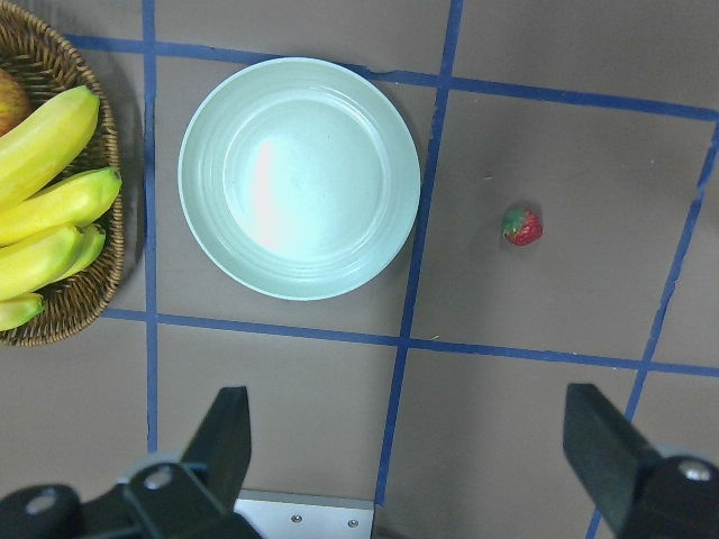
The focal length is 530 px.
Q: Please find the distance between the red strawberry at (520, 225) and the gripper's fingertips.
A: 0.312m.
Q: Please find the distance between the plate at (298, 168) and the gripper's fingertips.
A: 0.316m.
